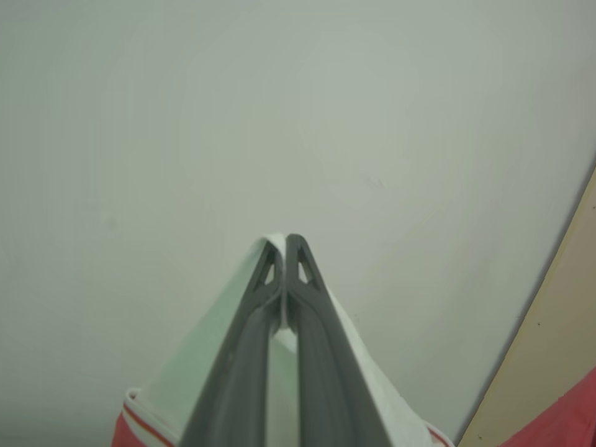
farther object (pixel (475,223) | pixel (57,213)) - pixel (475,223)
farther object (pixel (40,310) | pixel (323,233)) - pixel (323,233)
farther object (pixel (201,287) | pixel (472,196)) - pixel (472,196)
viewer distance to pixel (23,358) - 0.399 meters
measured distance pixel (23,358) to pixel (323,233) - 0.541 meters
